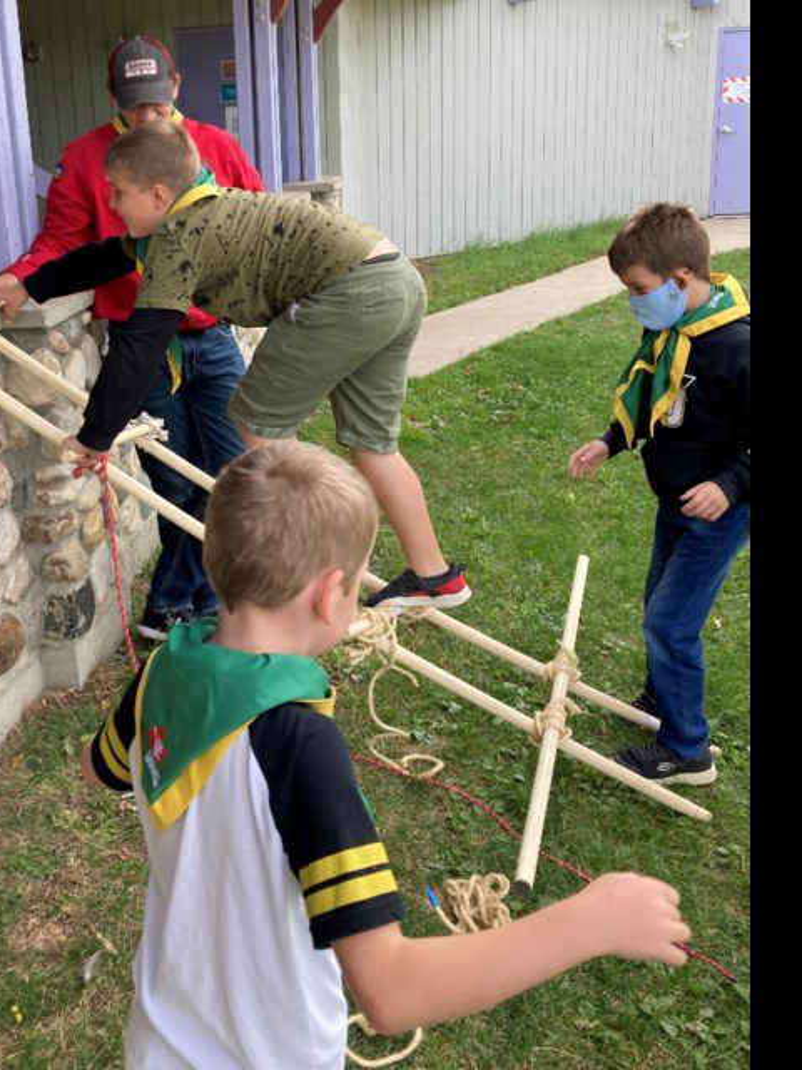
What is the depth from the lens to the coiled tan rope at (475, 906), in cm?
250.6
